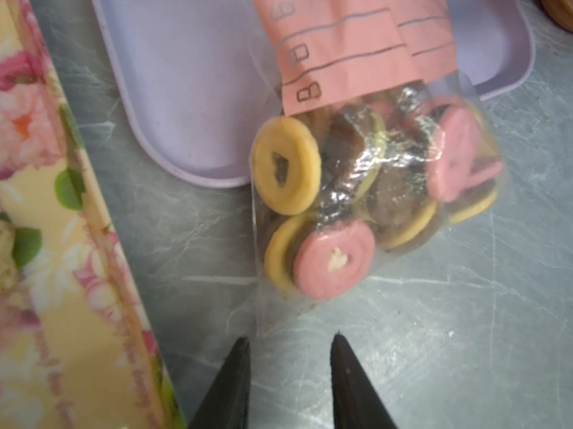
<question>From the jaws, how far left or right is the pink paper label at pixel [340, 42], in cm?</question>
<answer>Right 1.5 cm.</answer>
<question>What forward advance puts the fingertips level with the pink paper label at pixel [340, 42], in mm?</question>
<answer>39 mm.</answer>
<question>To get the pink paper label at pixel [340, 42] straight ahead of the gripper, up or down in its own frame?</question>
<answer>Up.</answer>
